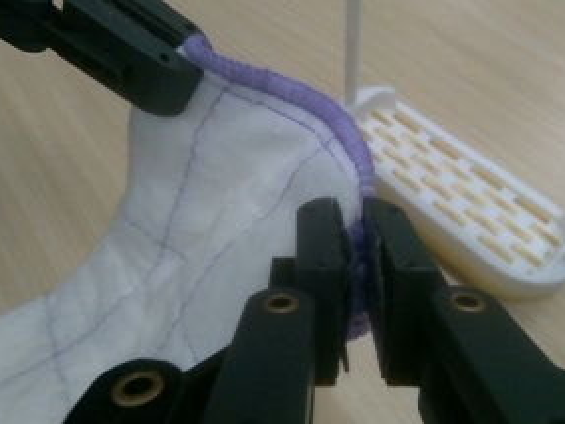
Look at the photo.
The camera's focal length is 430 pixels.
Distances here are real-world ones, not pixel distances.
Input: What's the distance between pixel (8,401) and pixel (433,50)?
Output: ~356 mm
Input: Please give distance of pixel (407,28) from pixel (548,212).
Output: It comes to 199 mm.
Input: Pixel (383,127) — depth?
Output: Pixel (383,127) sits about 282 mm away.
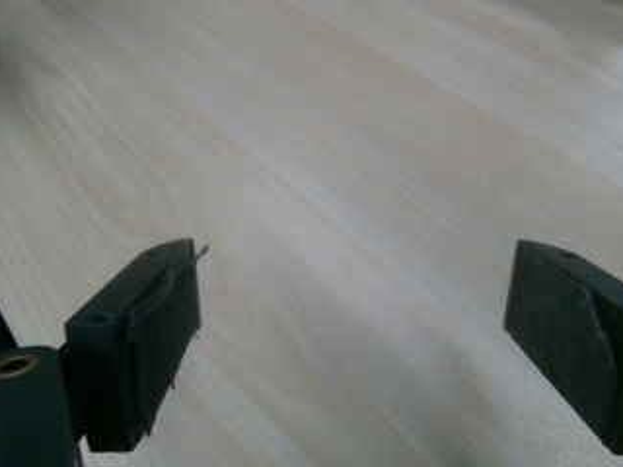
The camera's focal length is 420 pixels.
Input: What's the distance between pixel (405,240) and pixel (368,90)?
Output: ~76 mm
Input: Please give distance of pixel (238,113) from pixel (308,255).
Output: It comes to 79 mm.
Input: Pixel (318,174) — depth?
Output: Pixel (318,174) sits about 167 mm away.
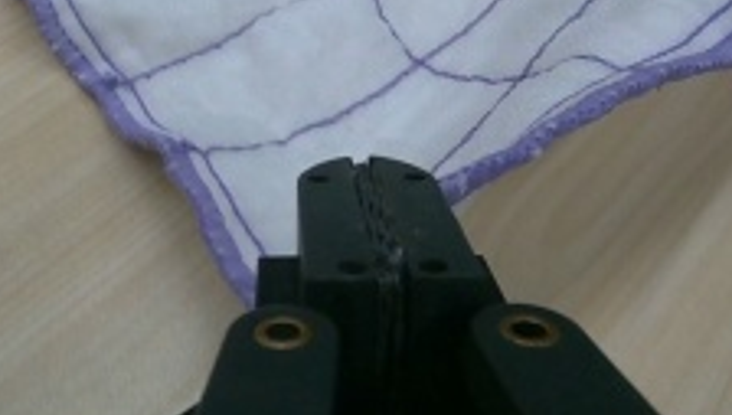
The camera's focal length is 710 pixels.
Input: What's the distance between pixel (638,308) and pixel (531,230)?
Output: ~32 mm
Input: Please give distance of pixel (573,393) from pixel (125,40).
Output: It comes to 177 mm.
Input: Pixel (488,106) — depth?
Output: Pixel (488,106) sits about 202 mm away.
